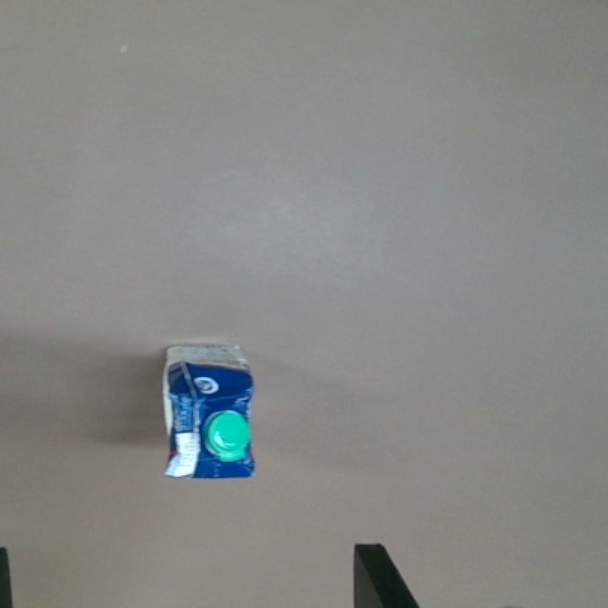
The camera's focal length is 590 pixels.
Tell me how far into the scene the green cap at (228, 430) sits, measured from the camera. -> 425 millimetres
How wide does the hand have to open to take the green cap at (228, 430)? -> 32 millimetres
